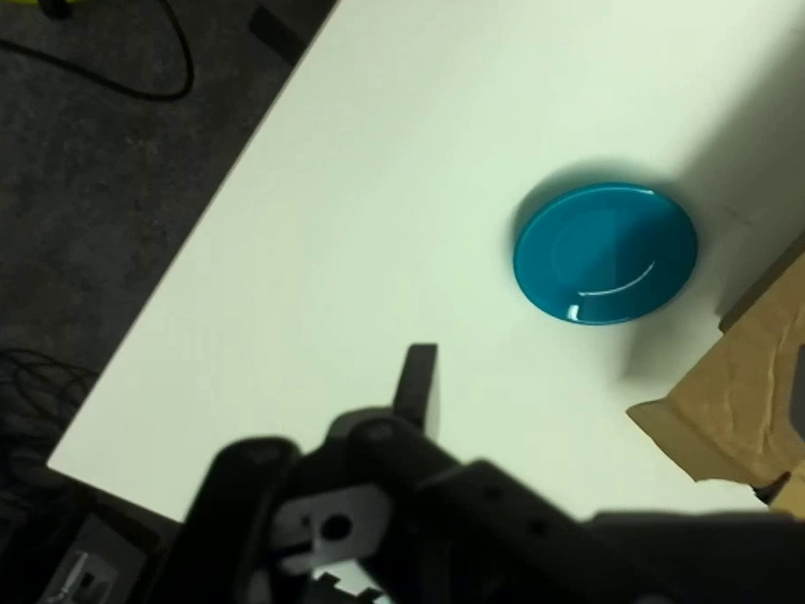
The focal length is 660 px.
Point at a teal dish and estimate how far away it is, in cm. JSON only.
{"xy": [607, 254], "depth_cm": 36.9}
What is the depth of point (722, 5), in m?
0.291
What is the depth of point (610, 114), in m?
0.325
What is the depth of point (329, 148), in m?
0.343
